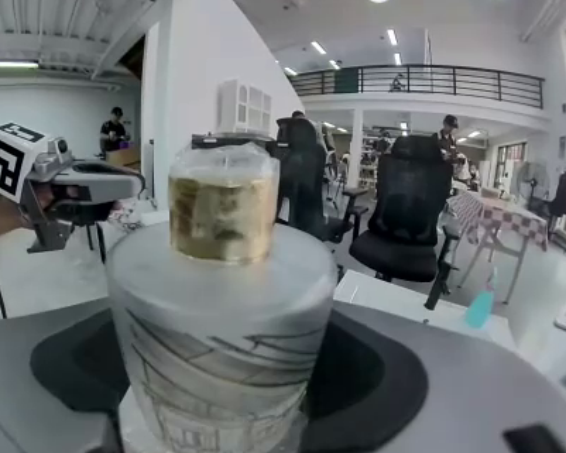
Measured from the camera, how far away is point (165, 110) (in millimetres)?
1246

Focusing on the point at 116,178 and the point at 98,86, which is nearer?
the point at 116,178

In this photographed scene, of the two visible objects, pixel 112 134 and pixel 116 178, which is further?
pixel 112 134

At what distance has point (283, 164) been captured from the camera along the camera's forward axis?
141.9 cm

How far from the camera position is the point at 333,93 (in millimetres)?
5808

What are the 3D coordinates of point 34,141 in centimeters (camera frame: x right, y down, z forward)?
(-26.4, -8.4, 11.8)

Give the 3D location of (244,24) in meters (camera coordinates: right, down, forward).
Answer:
(-0.408, -3.231, 2.516)

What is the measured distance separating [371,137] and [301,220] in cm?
593.7

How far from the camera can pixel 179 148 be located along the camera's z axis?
1.461 m

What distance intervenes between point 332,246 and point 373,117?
20.260 feet

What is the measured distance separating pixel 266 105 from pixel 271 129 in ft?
1.502

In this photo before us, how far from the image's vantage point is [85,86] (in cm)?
243.6

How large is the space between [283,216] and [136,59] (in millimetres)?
3457

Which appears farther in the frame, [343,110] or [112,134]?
[343,110]

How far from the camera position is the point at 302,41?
596.3 cm

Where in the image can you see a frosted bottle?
(220,328)

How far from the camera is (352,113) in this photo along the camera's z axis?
6.047 m

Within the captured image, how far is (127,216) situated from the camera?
1.377 metres
